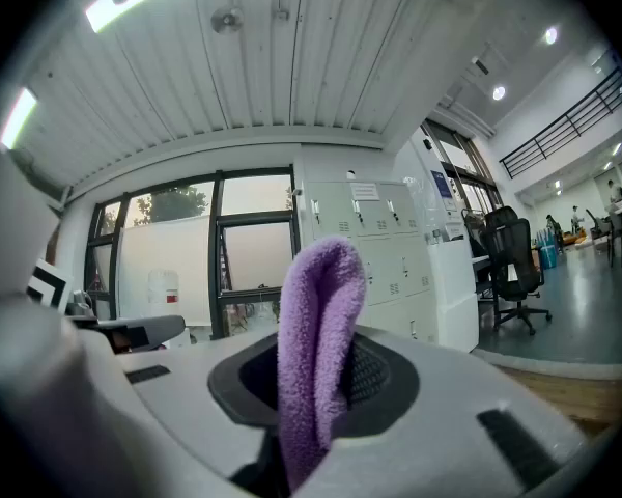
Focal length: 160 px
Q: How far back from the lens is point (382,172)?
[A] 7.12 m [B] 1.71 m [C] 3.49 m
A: [B] 1.71 m
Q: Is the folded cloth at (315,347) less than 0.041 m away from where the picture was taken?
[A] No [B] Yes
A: [A] No
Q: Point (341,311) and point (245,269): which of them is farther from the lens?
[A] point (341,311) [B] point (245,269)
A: [B] point (245,269)
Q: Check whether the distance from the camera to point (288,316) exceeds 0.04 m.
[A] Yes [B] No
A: [A] Yes
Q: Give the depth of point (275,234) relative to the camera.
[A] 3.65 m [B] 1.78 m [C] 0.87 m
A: [B] 1.78 m
